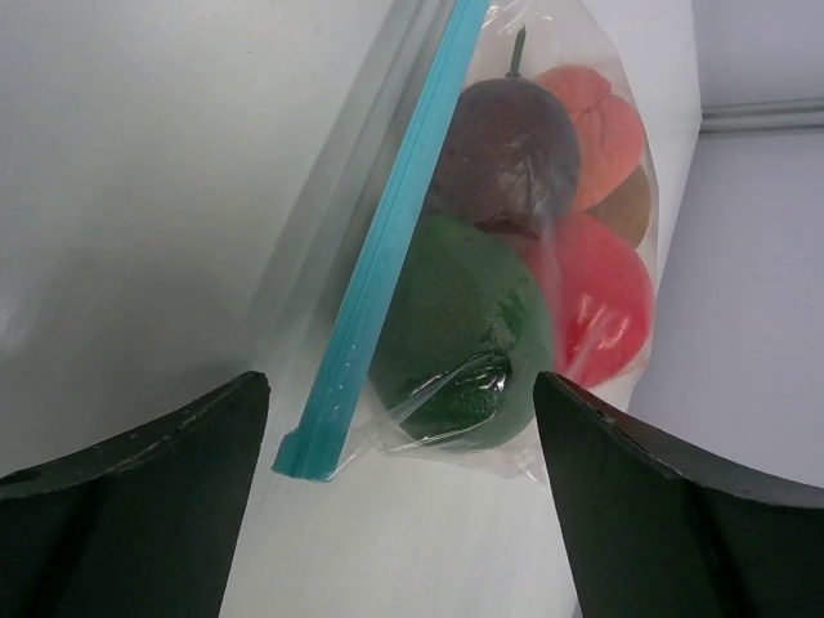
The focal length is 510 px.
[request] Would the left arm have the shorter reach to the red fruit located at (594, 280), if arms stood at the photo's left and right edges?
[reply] no
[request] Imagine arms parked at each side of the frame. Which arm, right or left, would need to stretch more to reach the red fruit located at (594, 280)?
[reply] left
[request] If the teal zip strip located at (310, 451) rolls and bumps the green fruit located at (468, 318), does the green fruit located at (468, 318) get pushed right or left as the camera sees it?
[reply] right
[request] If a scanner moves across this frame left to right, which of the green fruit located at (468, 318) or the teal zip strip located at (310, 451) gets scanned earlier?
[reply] the teal zip strip
